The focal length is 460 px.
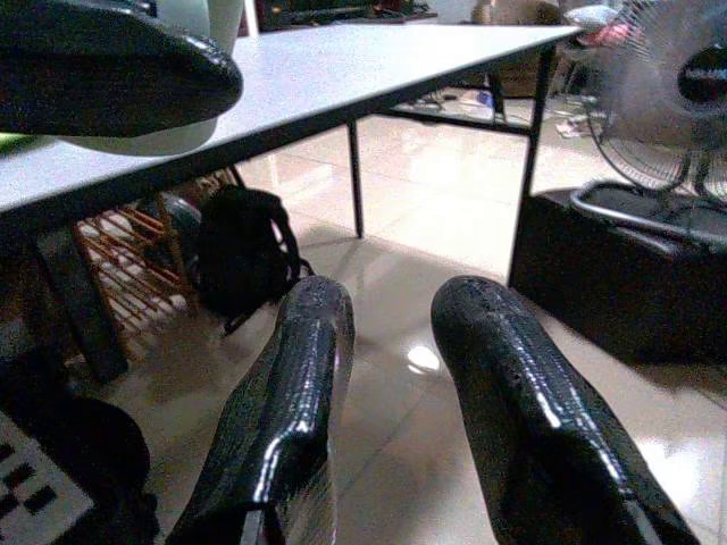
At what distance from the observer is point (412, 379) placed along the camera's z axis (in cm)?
107.0

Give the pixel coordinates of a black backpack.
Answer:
(244, 256)

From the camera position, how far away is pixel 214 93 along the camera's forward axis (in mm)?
106

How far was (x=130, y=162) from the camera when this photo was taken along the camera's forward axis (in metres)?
0.30

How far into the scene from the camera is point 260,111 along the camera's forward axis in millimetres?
412

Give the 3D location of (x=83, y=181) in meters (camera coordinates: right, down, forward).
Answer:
(-0.168, -0.051, 0.278)

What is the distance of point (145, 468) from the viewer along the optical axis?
80.2 cm

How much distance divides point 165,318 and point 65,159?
1.12 meters

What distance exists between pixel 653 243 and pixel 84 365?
4.512 ft

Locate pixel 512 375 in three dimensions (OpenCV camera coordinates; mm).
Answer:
(22, 16, 66)

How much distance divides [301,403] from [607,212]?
44.07 inches

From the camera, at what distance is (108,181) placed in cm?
28.8

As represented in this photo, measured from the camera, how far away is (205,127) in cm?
13.9

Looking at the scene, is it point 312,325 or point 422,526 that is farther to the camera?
point 422,526

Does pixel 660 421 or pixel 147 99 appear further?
pixel 660 421

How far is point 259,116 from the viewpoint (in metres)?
0.40

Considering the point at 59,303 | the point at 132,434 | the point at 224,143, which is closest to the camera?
the point at 224,143

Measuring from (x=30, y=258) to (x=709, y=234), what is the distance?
4.729ft
